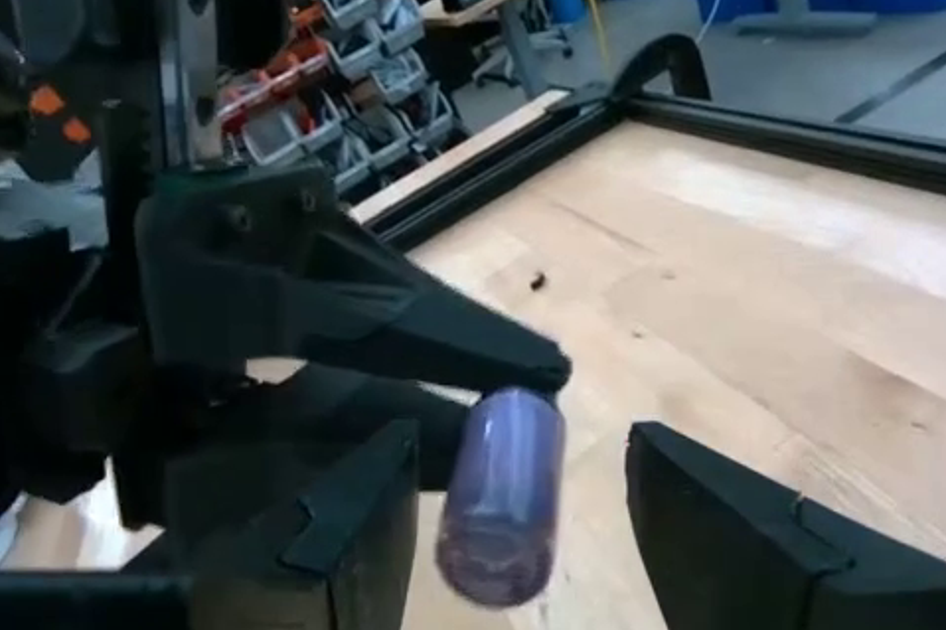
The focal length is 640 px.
From the image, the width of the purple bottle is estimated at 0.016m.
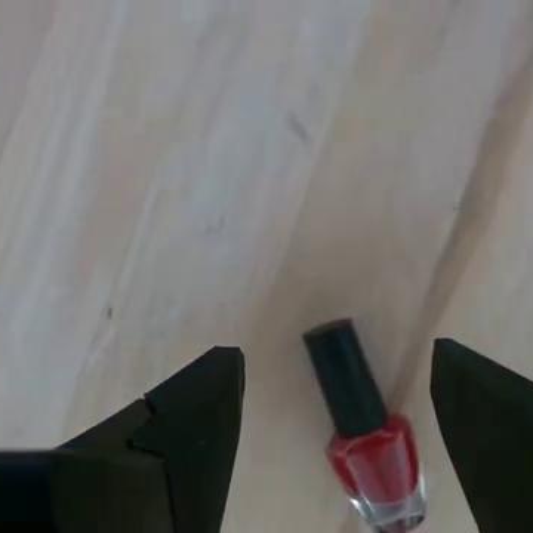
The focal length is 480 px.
From the image, the width of the dark bottle cap is estimated at 0.015m.
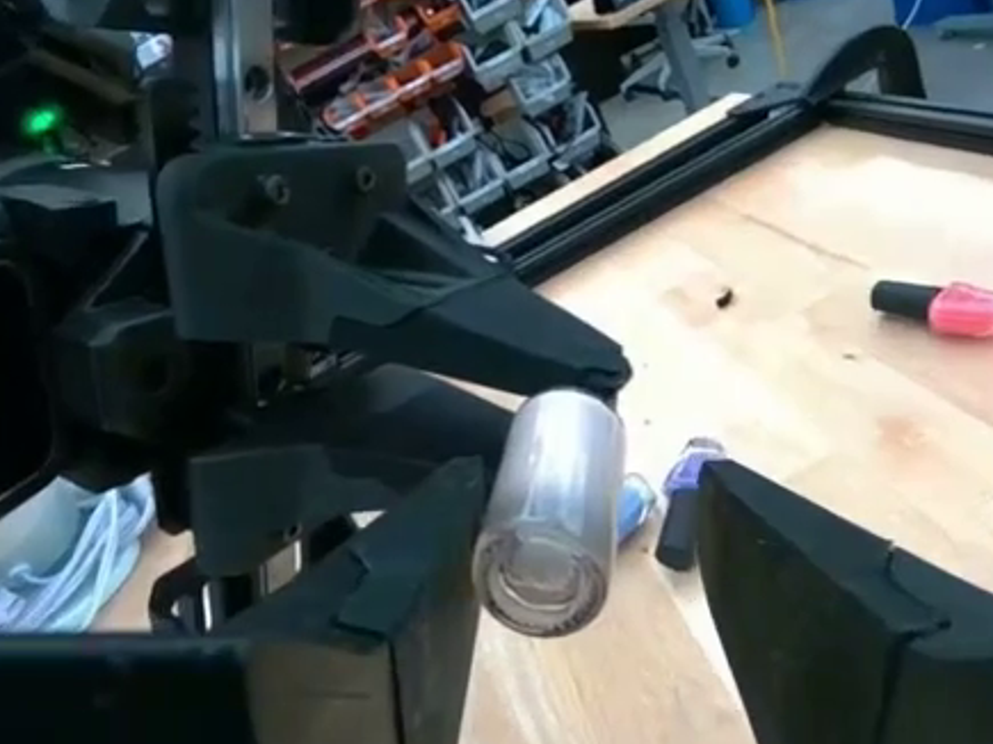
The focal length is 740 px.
From the image, the width of the bottle near (549, 528) is estimated at 0.017m.
